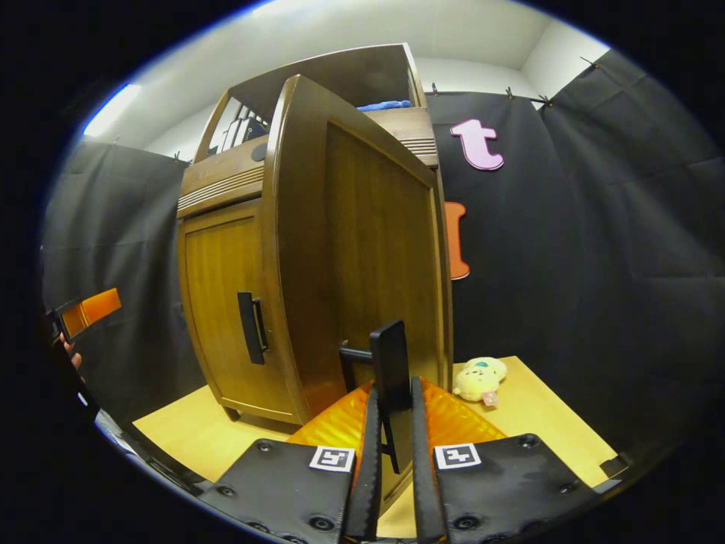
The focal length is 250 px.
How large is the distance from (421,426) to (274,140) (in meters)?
0.191

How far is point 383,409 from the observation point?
105mm

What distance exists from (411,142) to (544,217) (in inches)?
29.90

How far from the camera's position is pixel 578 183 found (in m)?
0.622

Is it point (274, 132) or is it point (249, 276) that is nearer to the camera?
point (274, 132)

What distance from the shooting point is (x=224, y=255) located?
0.410 metres

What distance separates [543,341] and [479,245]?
53.8 cm

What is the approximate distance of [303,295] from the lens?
142mm

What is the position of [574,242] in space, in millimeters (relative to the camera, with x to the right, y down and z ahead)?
(841, -143, 688)

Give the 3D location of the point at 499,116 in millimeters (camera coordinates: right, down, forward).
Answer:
(593, -826, 755)

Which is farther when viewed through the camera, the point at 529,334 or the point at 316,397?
the point at 529,334

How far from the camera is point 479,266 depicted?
2.799 feet

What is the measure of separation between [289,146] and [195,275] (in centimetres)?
44.3

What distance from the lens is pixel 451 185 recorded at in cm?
85.7

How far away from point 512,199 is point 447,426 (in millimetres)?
991

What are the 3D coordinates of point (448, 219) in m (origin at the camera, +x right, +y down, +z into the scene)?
(0.328, -0.234, 0.875)

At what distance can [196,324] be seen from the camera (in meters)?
0.447

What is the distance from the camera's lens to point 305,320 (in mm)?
141

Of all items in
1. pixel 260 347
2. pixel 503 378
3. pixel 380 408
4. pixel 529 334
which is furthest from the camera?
pixel 529 334

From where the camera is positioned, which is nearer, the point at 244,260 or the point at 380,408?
the point at 380,408

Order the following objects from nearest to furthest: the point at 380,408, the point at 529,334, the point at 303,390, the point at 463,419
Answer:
1. the point at 463,419
2. the point at 380,408
3. the point at 303,390
4. the point at 529,334

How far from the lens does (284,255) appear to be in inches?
5.18

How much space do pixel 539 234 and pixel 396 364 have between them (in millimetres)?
957
